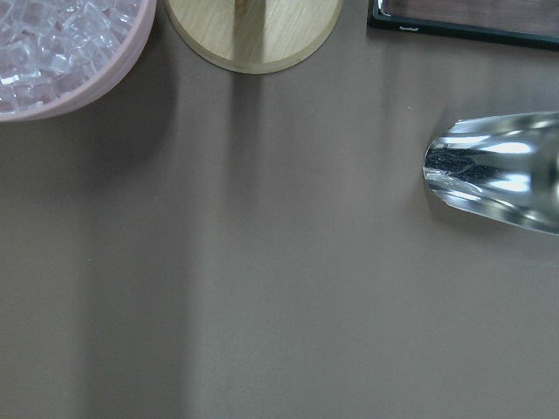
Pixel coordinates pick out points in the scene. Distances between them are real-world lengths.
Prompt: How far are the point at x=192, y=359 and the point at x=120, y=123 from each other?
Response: about 0.207 m

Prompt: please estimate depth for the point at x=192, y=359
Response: about 0.344 m

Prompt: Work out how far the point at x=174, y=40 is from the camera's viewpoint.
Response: about 0.336 m

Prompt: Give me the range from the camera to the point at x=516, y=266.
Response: about 0.360 m

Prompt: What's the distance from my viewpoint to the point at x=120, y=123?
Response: about 0.335 m

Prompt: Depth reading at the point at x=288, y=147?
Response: about 0.344 m

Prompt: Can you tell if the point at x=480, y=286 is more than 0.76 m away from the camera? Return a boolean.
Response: false

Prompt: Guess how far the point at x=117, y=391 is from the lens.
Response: about 0.341 m

